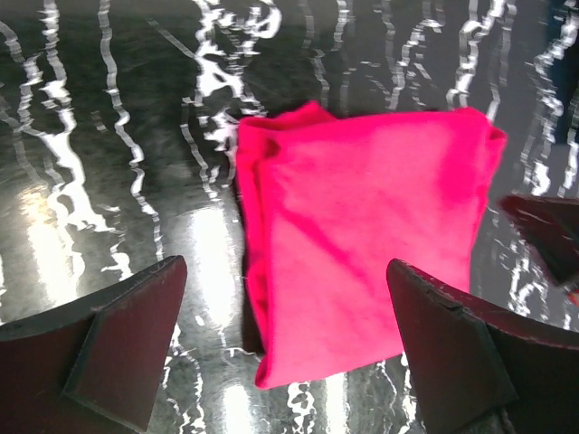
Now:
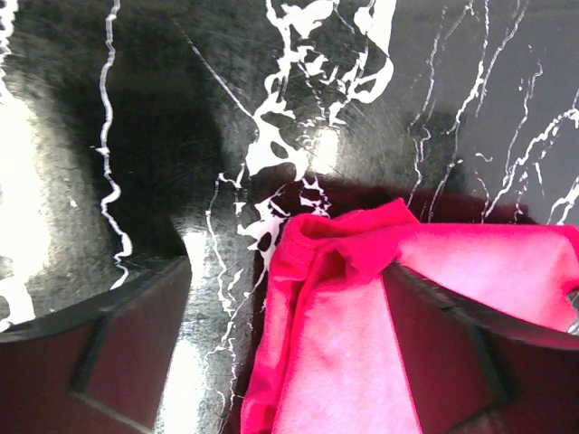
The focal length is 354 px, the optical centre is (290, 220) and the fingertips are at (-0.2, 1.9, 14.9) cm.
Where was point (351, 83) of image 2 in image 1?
[254, 27]
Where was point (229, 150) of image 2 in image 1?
[187, 82]
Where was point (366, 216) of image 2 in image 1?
[292, 115]
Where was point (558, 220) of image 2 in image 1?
[459, 107]
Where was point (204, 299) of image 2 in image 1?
[197, 192]
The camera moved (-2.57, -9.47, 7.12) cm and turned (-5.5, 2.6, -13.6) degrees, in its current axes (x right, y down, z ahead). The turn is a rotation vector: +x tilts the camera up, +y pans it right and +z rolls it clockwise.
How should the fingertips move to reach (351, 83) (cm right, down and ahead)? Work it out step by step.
In image 1: (254, 27)
Lens distortion: small
With the camera's turn undone = (254, 27) rotated by (5.5, -2.6, 13.6) degrees = (289, -25)
Parallax in y = -25 - 83 = -108 px
Pixels from centre = -25 - 220 = -245 px
Depth = (focal length * move down - pixels from centre * move ahead) / parallax = (354 * (-9.47) - (-245) * 7.12) / (-108) = (-3352.38 - (-1744.4)) / (-108) = -1607.98 / (-108) = 14.9 cm
Right of the camera = (x - centre x) * depth / focal length = (351 - 290) * 14.9 / 354 = 2.6 cm
Down from the camera = (y - centre y) * depth / focal length = (83 - 220) * 14.9 / 354 = -5.8 cm
Offset = (right, down, depth) - fingertips = (2.6, -5.8, 14.9) - (-0.2, 1.9, 14.9) = (2.8, -7.7, 0.0) cm
If I closed now, would that point be between the fingertips? no
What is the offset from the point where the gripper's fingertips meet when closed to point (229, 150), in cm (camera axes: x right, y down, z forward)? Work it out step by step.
In image 1: (187, 82)
Lens distortion: small
With the camera's turn undone = (187, 82) rotated by (5.5, -2.6, 13.6) degrees = (206, 15)
Parallax in y = 15 - 150 = -135 px
Pixels from centre = 15 - 220 = -205 px
Depth = (focal length * move down - pixels from centre * move ahead) / parallax = (354 * (-9.47) - (-205) * 7.12) / (-135) = (-3352.38 - (-1459.6)) / (-135) = -1892.78 / (-135) = 14.0 cm
Right of the camera = (x - centre x) * depth / focal length = (229 - 290) * 14.0 / 354 = -2.4 cm
Down from the camera = (y - centre y) * depth / focal length = (150 - 220) * 14.0 / 354 = -2.8 cm
Offset = (right, down, depth) - fingertips = (-2.4, -2.8, 14.0) - (-0.2, 1.9, 14.9) = (-2.2, -4.7, -0.9) cm
If I closed now, would that point be between the fingertips? no
